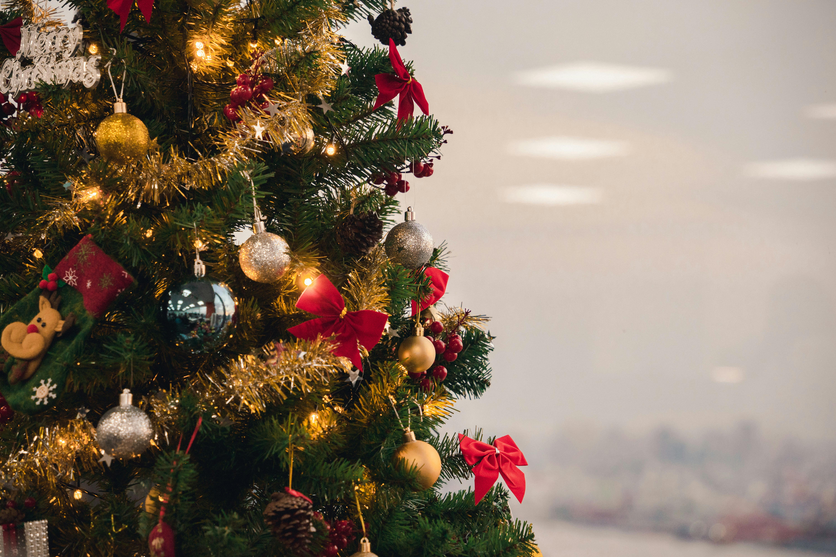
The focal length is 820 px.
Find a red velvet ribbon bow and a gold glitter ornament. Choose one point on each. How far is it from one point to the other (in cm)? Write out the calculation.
Red velvet ribbon bow: pixel (338, 321), depth: about 78.9 cm
Gold glitter ornament: pixel (122, 136), depth: about 74.3 cm
Difference across the image: about 25.5 cm
Depth difference = 78.9 - 74.3 = 4.6 cm
Total distance = sqrt(difference across the image^2 + depth difference^2) = sqrt(25.5^2 + 4.6^2) = 25.9 cm
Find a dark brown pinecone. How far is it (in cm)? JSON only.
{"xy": [290, 519], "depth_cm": 66.7}
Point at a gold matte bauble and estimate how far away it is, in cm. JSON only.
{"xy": [419, 458], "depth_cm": 81.9}
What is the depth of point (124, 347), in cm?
71.8
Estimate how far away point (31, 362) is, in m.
0.742
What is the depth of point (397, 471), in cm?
79.6
